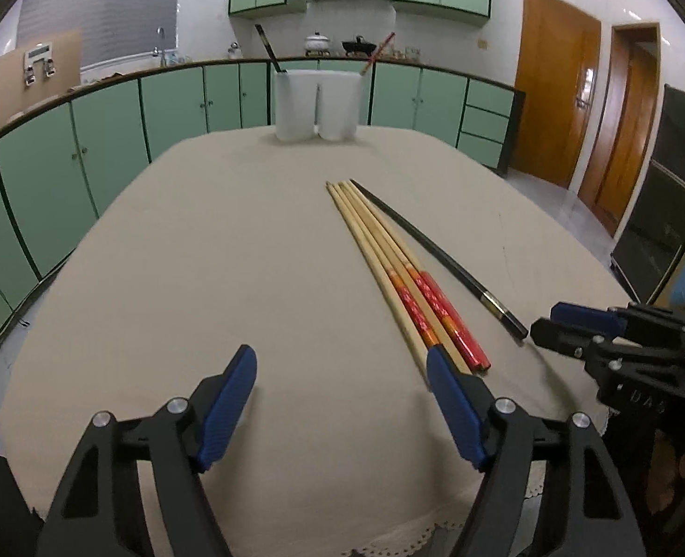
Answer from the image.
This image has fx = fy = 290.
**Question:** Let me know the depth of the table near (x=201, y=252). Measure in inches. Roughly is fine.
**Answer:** around 8 in

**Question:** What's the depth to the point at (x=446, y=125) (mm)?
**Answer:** around 1916 mm

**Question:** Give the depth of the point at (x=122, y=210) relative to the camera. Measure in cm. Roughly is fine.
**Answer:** around 25 cm

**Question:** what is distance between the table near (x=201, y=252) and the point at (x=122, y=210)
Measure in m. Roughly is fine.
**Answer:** around 0.17 m

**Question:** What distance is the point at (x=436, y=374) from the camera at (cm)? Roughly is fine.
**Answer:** around 11 cm

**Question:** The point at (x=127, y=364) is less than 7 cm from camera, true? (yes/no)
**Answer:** no

